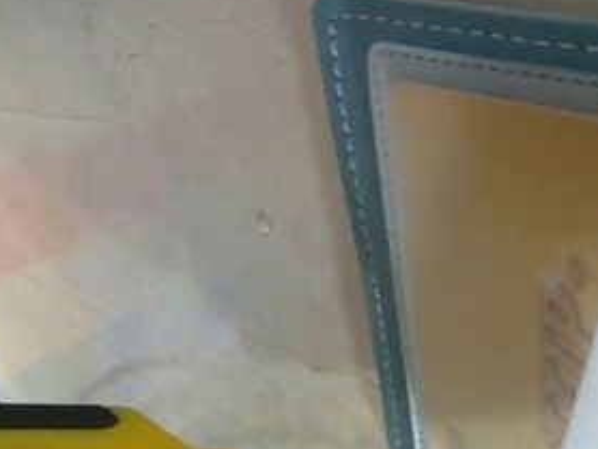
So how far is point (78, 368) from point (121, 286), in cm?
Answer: 6.6 centimeters
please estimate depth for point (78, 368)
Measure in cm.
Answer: 28.5 centimeters
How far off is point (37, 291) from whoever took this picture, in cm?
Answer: 28.4 centimeters
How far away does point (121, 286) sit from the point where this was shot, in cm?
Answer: 23.1 centimeters
